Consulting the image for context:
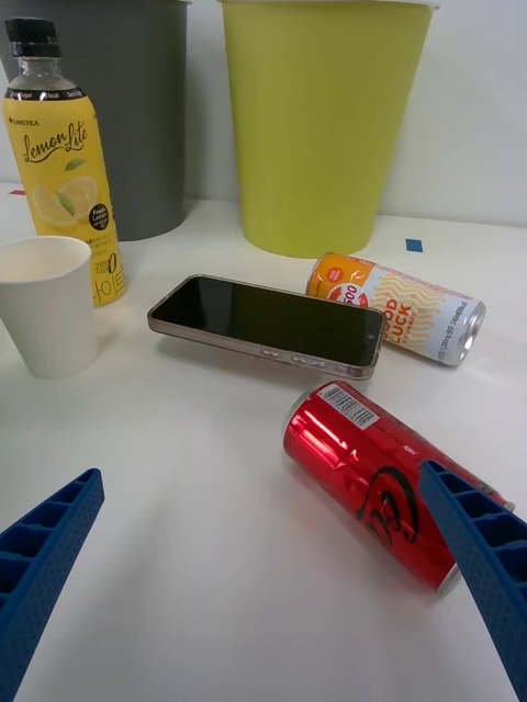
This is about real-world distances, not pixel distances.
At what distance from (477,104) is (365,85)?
9.02 inches

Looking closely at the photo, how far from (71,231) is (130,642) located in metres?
0.286

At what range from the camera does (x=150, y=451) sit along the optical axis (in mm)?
258

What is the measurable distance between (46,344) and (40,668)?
7.25 inches

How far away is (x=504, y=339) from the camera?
362 mm

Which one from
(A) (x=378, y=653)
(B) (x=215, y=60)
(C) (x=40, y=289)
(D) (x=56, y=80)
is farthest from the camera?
(B) (x=215, y=60)

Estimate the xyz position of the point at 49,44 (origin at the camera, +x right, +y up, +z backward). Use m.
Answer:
(-0.141, 0.205, -0.284)

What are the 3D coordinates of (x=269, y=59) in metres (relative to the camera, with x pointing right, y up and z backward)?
(0.006, 0.251, -0.366)

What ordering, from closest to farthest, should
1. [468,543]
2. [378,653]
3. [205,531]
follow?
[468,543], [378,653], [205,531]

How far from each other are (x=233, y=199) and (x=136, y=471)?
487mm

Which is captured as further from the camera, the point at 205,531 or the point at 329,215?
the point at 329,215

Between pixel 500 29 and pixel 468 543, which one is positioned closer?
pixel 468 543

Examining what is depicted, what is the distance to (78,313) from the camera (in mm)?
289

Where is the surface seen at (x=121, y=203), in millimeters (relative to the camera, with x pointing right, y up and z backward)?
(-156, 165, -476)

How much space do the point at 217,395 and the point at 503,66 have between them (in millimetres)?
505

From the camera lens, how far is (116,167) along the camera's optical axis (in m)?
0.450

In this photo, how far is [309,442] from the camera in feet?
0.711

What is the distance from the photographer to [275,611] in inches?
7.40

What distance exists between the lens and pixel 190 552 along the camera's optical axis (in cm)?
20.9

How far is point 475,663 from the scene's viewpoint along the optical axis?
0.571ft

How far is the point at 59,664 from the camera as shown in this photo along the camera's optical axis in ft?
0.559

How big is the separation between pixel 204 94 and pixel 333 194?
0.258 m

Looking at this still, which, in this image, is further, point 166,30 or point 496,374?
point 166,30
